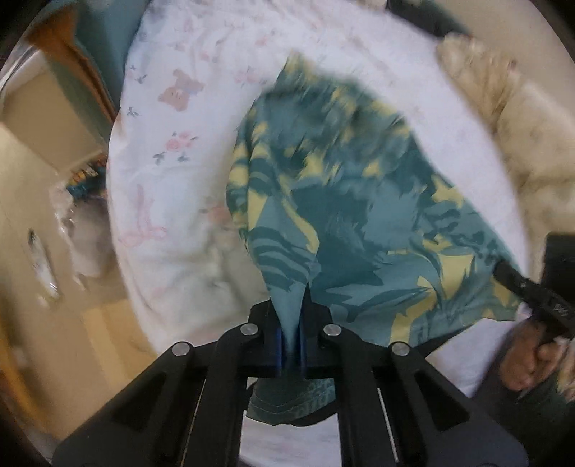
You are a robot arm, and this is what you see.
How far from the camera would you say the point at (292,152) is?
18.7 cm
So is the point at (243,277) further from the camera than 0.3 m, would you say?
nope
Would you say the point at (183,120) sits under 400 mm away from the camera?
yep
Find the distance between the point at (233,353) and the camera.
6.3 cm
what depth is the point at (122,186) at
17.2 cm
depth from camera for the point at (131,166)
17.8 cm
